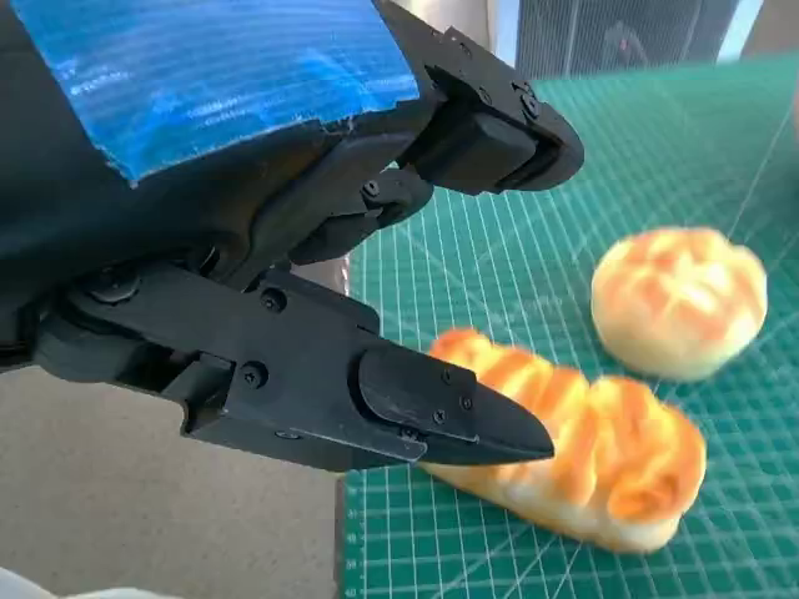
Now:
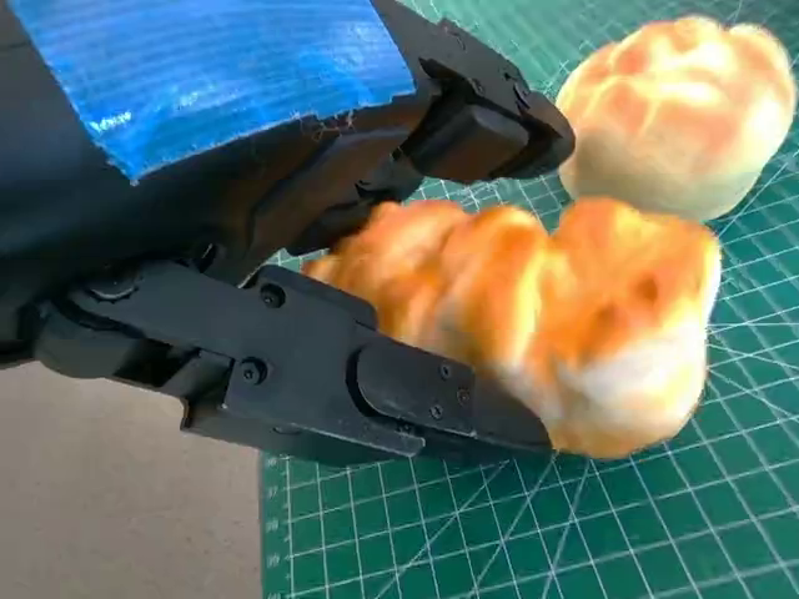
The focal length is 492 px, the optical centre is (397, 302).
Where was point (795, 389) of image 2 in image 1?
[727, 518]
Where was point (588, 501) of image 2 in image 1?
[579, 565]
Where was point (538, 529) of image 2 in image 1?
[543, 578]
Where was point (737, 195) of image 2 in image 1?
[714, 368]
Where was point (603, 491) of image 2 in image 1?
[590, 561]
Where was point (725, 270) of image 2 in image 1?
[697, 420]
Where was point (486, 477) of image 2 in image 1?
[511, 534]
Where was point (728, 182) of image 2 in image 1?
[711, 362]
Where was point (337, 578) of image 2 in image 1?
[397, 585]
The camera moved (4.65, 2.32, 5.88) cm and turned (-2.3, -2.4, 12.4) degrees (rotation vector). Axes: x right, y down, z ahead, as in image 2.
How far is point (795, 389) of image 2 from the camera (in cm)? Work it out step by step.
Same point in image 1: (727, 518)
Lens distortion: small
With the camera's turn undone = (727, 518) rotated by (2.3, 2.4, -12.4) degrees = (791, 422)
Parallax in y = 422 - 389 = 33 px
Pixels from centre = 422 - 302 = 120 px
Depth = (focal length × move down - pixels from centre × move ahead) / parallax = (492 × 2.32 - 120 × 5.88) / 33 = (1141.44 - 705.6) / 33 = 435.84 / 33 = 13.2 cm
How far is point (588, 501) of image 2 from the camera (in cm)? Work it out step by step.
Same point in image 1: (579, 565)
Lens distortion: small
With the camera's turn undone = (579, 565) rotated by (2.3, 2.4, -12.4) degrees = (650, 498)
Parallax in x = 650 - 588 = 62 px
Pixels from centre = 650 - 397 = 253 px
Depth = (focal length × move right - pixels from centre × move ahead) / parallax = (492 × 4.65 - 253 × 5.88) / 62 = (2287.8 - 1487.64) / 62 = 800.16 / 62 = 12.9 cm
